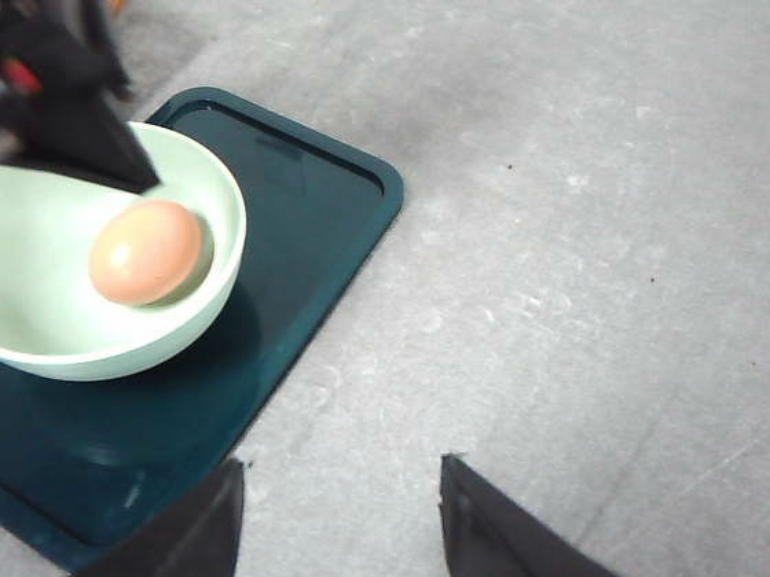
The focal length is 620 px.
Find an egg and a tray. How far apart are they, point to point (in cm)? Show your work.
Egg: pixel (147, 247), depth ≈ 29.4 cm
Tray: pixel (72, 463), depth ≈ 27.6 cm
Gap in the image plane ≈ 10.2 cm
Depth gap = 29.4 − 27.6 = 1.8 cm
Straight-line distance = √(gap in the image plane² + depth gap²) = √(10.2² + 1.8²) = 10.4 cm
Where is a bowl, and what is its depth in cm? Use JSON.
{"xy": [10, 234], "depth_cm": 30.0}
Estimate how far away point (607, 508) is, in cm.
27.9
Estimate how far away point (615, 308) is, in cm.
33.5
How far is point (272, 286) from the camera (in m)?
0.329
